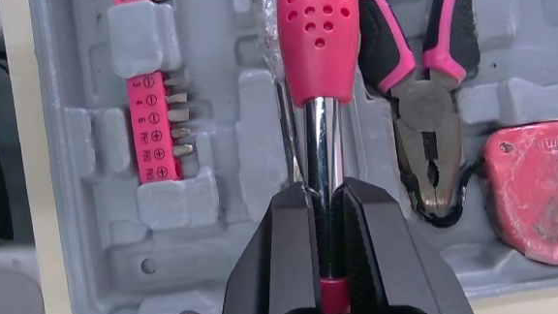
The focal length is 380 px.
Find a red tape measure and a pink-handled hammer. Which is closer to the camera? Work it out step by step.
Red tape measure: pixel (546, 196), depth ≈ 15.3 cm
Pink-handled hammer: pixel (317, 3), depth ≈ 9.6 cm
Compare the depths: 9.6 < 15.3
Closer: pink-handled hammer
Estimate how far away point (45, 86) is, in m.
0.16
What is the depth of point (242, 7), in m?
0.17
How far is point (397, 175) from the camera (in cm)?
16.1
